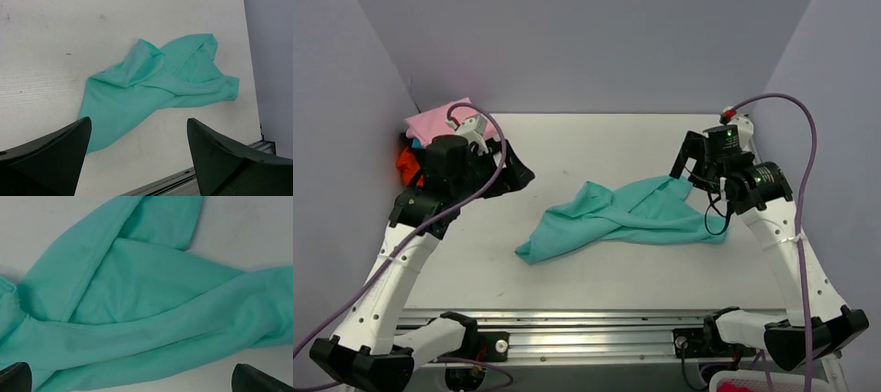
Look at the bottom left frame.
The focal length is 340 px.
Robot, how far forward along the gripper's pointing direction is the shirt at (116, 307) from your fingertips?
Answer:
Roughly 20.6 centimeters.
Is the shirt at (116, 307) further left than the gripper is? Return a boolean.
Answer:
True
